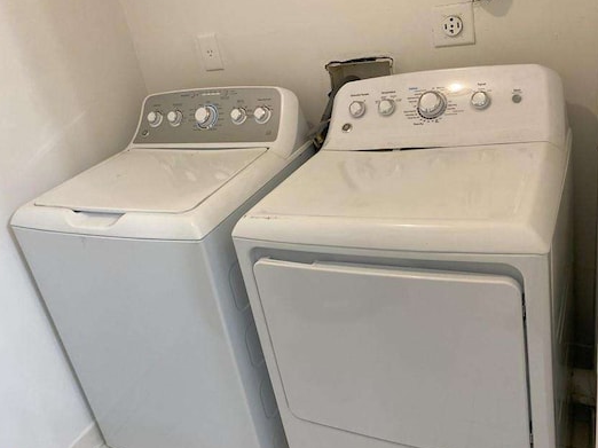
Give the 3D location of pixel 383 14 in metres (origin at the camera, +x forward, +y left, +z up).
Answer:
(1.44, -0.22, 0.56)

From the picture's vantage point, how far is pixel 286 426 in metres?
1.32

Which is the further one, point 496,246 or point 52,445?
point 52,445

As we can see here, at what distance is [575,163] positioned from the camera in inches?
55.7

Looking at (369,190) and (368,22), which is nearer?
(369,190)

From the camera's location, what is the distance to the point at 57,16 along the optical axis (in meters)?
1.56

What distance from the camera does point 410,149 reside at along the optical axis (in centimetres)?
128

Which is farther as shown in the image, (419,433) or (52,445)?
(52,445)

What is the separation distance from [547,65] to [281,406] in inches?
41.0

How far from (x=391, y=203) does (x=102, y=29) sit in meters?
1.21

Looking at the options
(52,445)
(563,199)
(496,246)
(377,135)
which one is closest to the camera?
(496,246)

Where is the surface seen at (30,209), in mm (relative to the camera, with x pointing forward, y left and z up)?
(1374, 668, 38)

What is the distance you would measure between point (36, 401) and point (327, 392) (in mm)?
900

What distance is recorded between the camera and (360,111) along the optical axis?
53.6 inches

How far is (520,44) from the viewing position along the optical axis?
4.34ft

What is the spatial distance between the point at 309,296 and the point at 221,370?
36cm

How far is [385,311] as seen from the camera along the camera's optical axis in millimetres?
984

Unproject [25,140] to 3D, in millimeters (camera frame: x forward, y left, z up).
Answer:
(1476, 732, 225)

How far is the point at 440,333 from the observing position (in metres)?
0.95

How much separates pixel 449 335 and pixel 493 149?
1.48ft

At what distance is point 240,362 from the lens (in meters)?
1.26

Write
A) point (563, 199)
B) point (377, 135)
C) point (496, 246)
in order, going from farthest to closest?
1. point (377, 135)
2. point (563, 199)
3. point (496, 246)

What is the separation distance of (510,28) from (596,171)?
43 centimetres
